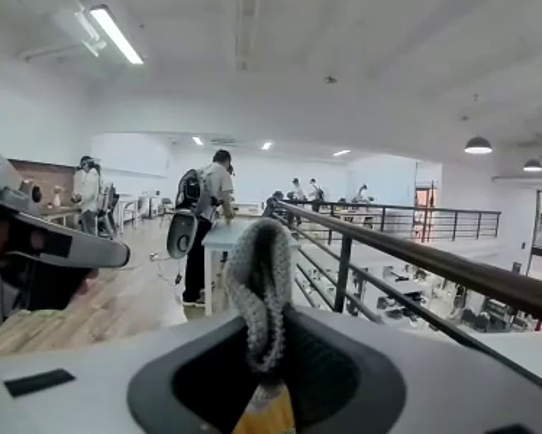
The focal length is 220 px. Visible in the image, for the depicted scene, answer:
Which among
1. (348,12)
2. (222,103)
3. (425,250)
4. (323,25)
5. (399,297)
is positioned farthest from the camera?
(222,103)

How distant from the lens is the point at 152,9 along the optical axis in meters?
1.876

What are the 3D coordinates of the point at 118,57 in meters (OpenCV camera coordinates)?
(-2.617, -2.691, 2.714)

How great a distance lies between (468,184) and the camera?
4.320 m

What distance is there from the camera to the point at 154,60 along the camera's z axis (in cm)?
297.9

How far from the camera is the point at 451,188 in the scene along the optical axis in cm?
437.3

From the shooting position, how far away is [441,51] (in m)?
2.361

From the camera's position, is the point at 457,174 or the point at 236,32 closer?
the point at 236,32

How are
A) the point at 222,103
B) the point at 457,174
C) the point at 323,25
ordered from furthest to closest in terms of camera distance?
the point at 457,174 > the point at 222,103 > the point at 323,25

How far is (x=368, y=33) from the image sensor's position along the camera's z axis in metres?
2.393

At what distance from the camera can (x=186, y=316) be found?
6.146 feet

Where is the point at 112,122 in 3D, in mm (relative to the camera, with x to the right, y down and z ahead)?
(-3051, -1780, 3420)

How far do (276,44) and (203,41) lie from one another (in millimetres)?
1121

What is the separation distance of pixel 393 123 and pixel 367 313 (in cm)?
423.0

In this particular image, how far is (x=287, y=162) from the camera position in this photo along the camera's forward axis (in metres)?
5.230

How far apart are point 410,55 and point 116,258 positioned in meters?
4.352

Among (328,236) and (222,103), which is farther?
(328,236)

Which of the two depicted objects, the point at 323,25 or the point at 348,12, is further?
the point at 323,25

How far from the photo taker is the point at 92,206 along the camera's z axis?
3.032 m

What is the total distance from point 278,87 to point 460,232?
552.5 cm

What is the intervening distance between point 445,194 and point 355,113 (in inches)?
117.30

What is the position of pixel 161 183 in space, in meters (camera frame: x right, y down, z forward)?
(-2.671, -0.807, 4.967)

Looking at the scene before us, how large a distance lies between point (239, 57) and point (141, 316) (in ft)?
12.593
